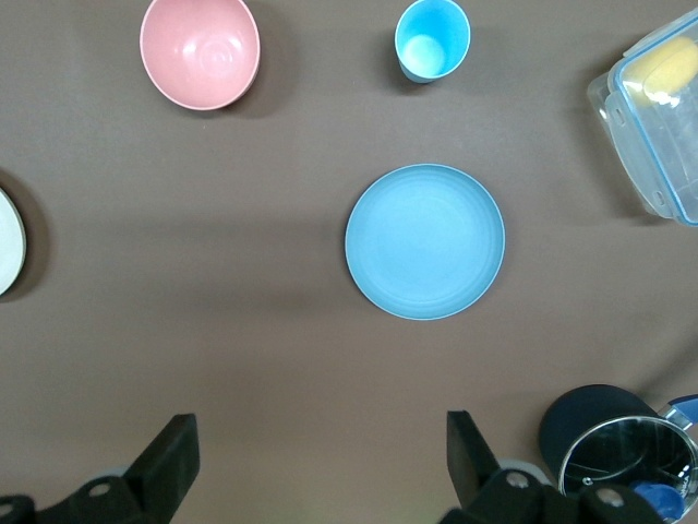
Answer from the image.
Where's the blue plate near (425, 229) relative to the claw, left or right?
right
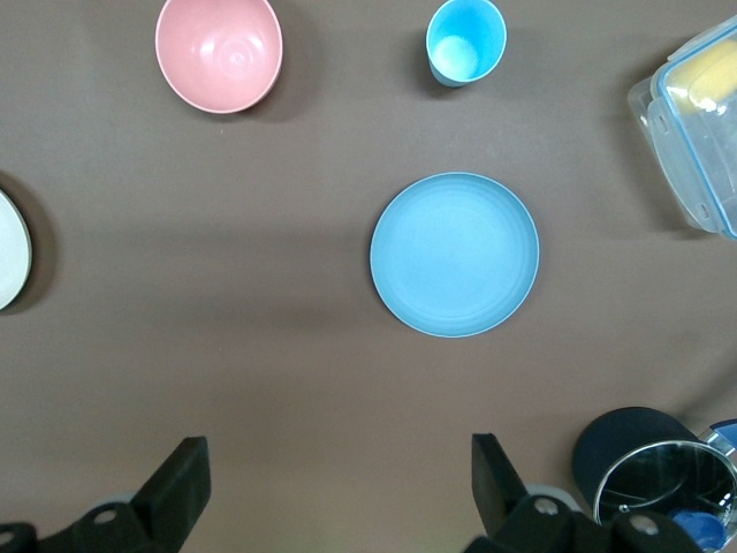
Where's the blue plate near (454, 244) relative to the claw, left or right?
right
